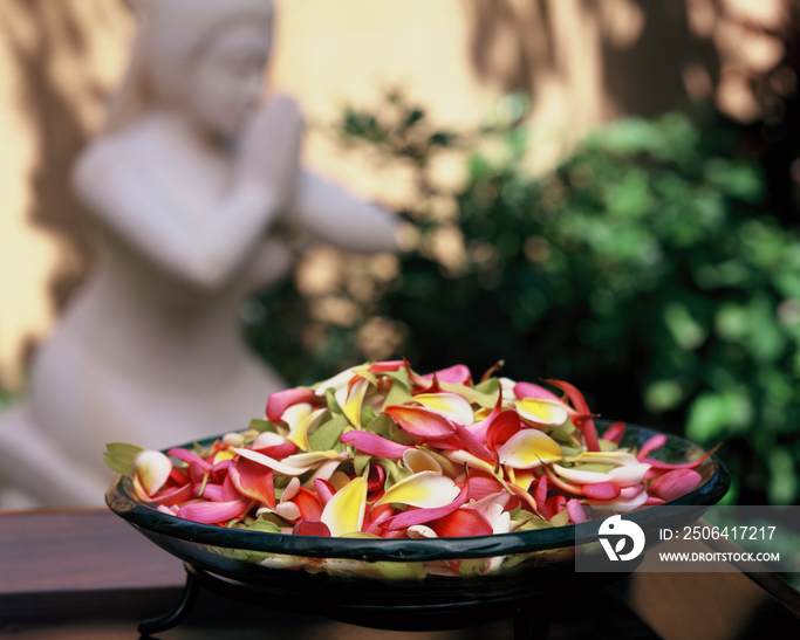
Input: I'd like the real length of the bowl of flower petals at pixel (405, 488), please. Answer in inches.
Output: Roughly 14.7 inches
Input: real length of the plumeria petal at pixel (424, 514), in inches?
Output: Roughly 2.0 inches
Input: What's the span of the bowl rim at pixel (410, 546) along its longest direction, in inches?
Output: Roughly 13.0 inches
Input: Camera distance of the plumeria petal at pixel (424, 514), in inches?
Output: Roughly 25.9 inches
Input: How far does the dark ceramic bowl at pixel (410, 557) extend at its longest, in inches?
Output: Roughly 13.2 inches
